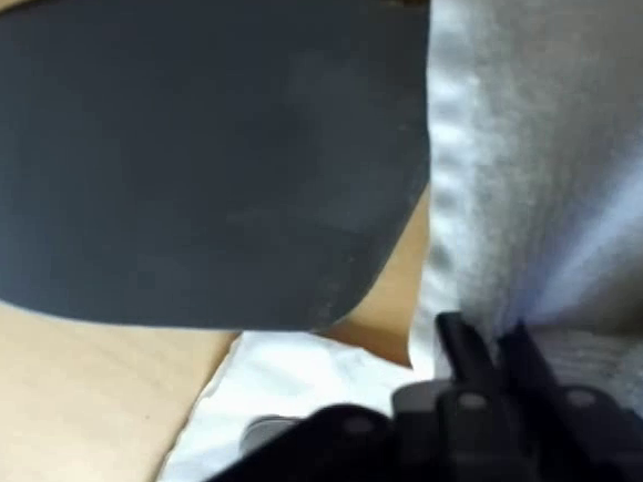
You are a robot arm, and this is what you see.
Find a white towel. Give the pixel, then the depth in cm. -> column 564, row 84, 15.7 cm
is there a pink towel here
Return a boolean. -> False
